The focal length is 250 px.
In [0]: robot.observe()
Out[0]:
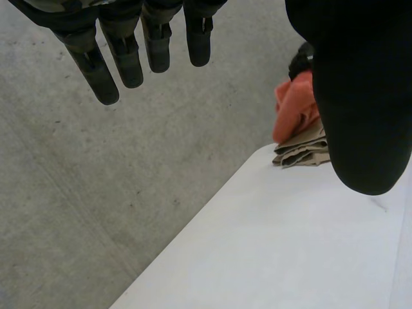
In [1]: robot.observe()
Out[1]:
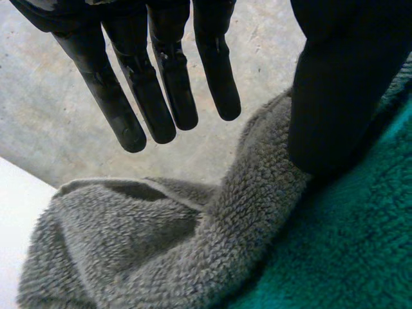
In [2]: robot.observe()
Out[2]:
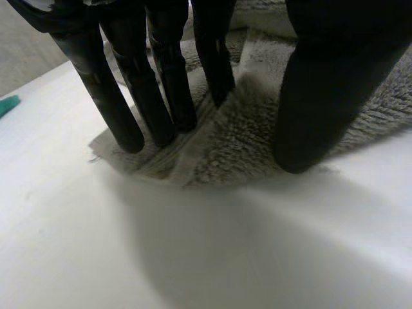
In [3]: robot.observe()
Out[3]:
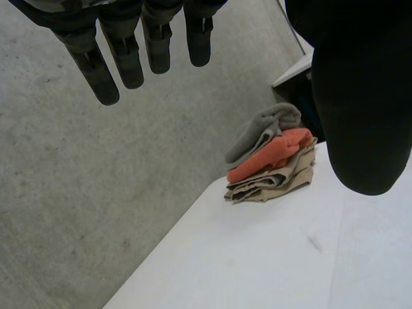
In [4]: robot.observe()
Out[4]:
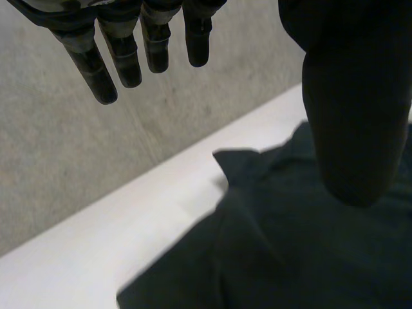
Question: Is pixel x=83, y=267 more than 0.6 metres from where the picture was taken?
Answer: no

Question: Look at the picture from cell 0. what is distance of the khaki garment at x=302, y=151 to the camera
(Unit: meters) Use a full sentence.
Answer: The camera is separated from the khaki garment at x=302, y=151 by 0.646 metres.

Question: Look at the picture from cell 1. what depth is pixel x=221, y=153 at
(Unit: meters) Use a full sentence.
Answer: From the lens, pixel x=221, y=153 is about 0.447 metres away.

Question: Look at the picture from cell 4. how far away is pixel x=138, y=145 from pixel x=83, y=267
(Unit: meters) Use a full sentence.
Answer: The real-world distance between pixel x=83, y=267 and pixel x=138, y=145 is approximately 0.358 metres.

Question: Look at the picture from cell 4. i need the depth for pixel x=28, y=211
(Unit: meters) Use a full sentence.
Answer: The distance from the camera to pixel x=28, y=211 is 0.571 metres.

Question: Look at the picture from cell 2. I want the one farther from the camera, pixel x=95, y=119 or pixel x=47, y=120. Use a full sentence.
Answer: Of pixel x=95, y=119 and pixel x=47, y=120, the more remote from the camera is pixel x=47, y=120.

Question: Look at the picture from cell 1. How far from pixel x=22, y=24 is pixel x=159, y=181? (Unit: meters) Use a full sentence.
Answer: Pixel x=159, y=181 and pixel x=22, y=24 sit about 0.434 metres from each other.

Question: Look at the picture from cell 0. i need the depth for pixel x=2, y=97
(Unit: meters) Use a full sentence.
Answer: The camera sees pixel x=2, y=97 at a depth of 0.546 metres.

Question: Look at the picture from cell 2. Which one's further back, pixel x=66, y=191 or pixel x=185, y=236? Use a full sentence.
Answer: As for pixel x=66, y=191 and pixel x=185, y=236, the farther away is pixel x=66, y=191.

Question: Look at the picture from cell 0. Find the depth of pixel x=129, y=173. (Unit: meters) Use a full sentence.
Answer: From where the picture was taken, pixel x=129, y=173 is about 0.688 metres away.

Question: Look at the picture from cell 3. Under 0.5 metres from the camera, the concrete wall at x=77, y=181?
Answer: no

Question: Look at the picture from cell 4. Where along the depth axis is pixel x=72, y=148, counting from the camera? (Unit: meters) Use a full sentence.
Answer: The image puts pixel x=72, y=148 at a depth of 0.602 metres.

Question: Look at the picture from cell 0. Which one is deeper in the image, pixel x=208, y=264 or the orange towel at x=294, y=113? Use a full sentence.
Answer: Of the orange towel at x=294, y=113 and pixel x=208, y=264, the camera is farther from the orange towel at x=294, y=113.

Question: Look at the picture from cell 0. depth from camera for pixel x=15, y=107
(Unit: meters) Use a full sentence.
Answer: Measured from the camera, pixel x=15, y=107 is 0.556 metres away.

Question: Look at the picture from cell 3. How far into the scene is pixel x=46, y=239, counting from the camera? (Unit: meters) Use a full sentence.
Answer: The distance from the camera to pixel x=46, y=239 comes out to 0.581 metres.

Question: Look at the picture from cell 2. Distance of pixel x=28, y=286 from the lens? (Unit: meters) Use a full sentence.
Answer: In camera coordinates, pixel x=28, y=286 has a depth of 0.126 metres.

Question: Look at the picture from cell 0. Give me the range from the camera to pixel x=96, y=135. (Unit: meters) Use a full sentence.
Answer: The camera sees pixel x=96, y=135 at a depth of 0.654 metres.

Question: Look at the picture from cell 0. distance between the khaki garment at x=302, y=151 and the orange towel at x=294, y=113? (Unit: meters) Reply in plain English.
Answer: Straight-line distance, the khaki garment at x=302, y=151 to the orange towel at x=294, y=113: 0.101 metres.

